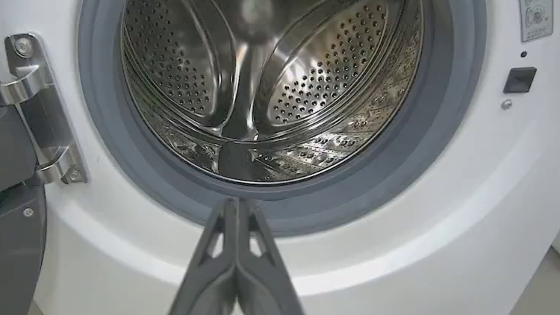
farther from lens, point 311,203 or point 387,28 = Point 387,28.
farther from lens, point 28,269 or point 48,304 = Point 48,304.
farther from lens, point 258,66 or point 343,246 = Point 258,66.
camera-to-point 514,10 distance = 311 mm.
